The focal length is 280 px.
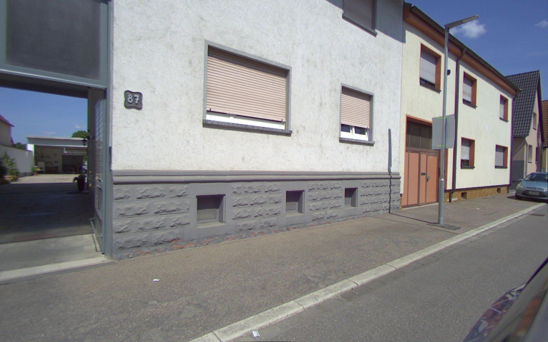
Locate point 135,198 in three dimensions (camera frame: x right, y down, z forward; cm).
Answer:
(-203, 45, 426)

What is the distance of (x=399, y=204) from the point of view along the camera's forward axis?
29.9 ft

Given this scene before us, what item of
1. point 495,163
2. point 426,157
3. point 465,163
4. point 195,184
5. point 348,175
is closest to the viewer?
point 195,184

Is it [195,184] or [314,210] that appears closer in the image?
[195,184]

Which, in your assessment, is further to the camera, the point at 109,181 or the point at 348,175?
the point at 348,175

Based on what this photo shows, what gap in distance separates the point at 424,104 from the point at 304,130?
6140 mm

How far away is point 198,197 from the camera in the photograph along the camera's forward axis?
5045 mm

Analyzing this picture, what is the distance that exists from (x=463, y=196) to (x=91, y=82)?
15121 millimetres

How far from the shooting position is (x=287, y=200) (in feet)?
21.0

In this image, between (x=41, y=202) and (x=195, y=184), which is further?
(x=41, y=202)

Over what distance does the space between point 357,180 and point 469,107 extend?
354 inches

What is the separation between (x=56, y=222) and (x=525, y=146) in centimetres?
2860

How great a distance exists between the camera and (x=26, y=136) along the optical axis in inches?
1014

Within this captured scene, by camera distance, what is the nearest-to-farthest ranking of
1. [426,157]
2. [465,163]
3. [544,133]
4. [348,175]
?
[348,175], [426,157], [465,163], [544,133]

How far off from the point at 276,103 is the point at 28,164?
2675cm

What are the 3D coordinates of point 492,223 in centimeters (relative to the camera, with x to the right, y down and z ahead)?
(615, 148, 783)

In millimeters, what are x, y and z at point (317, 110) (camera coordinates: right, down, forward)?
(1147, -1324, 6831)

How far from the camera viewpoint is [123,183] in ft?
13.7

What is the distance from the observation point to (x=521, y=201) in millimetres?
13051

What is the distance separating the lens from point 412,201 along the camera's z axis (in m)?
10.5

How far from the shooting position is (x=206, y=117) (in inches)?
199

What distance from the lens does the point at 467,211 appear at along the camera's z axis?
371 inches

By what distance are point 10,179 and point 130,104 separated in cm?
1700
